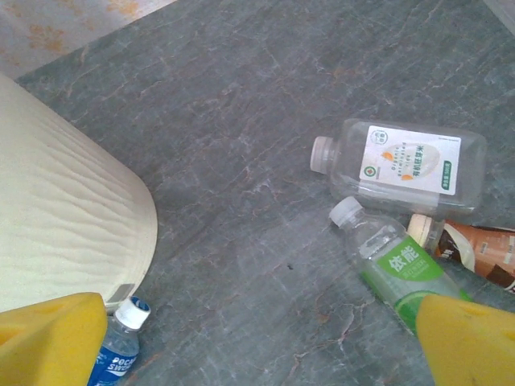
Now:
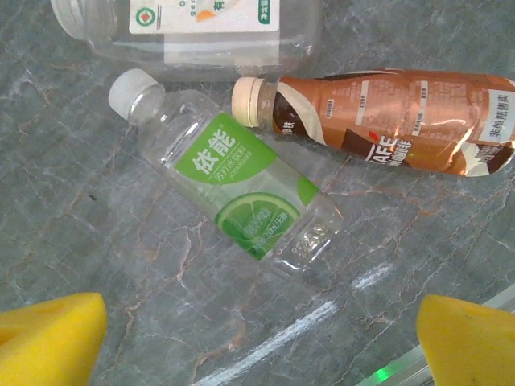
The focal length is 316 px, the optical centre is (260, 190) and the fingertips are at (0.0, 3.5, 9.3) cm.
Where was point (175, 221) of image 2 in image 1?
[345, 298]
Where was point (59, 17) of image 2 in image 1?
[312, 159]
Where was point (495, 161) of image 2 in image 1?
out of view
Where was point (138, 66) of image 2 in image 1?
[353, 195]
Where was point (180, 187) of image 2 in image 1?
[374, 275]
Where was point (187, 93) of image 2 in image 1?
[386, 218]
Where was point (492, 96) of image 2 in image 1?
out of view
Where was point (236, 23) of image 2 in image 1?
[426, 185]
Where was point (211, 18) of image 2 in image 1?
[410, 180]
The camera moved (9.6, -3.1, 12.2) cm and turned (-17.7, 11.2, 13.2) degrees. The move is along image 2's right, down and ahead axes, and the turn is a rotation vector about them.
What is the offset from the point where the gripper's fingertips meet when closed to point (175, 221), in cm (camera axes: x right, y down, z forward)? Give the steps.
In image 1: (345, 298)
Lens distortion: small
With the camera's turn undone = (345, 298) rotated by (17.7, -11.2, -13.2) degrees = (289, 182)
Shift in x = 289 - 175 = 114 px
Pixels from centre = 289 - 260 = 29 px
Depth = (focal length · move right - pixels from centre · move ahead) / shift = (316 · 9.6 - 29 · 12.2) / 114 = (3033.6 - 353.8) / 114 = 2679.8 / 114 = 23.5 cm
Right of the camera = (x - centre x) · depth / focal length = (175 - 260) · 23.5 / 316 = -6.3 cm
Down from the camera = (y - centre y) · depth / focal length = (221 - 190) · 23.5 / 316 = 2.3 cm
Offset = (right, down, depth) - fingertips = (-6.3, 2.3, 23.5) - (0.0, 3.5, 9.3) = (-6.3, -1.2, 14.2) cm
Is that point where the fingertips would close? no
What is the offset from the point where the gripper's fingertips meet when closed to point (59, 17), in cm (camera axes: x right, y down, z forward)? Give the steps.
In image 1: (312, 159)
Lens distortion: small
With the camera's turn undone = (312, 159) rotated by (17.7, -11.2, -13.2) degrees = (231, 50)
Shift in x = 231 - 59 = 172 px
Pixels from centre = 231 - 260 = -29 px
Depth = (focal length · move right - pixels from centre · move ahead) / shift = (316 · 9.6 - (-29) · 12.2) / 172 = (3033.6 - (-353.8)) / 172 = 3387.4 / 172 = 19.7 cm
Right of the camera ≈ -12.8 cm
Down from the camera ≈ -11.0 cm
Offset = (right, down, depth) - fingertips = (-12.8, -11.0, 19.7) - (0.0, 3.5, 9.3) = (-12.8, -14.5, 10.4) cm
Is that point where the fingertips would close? no
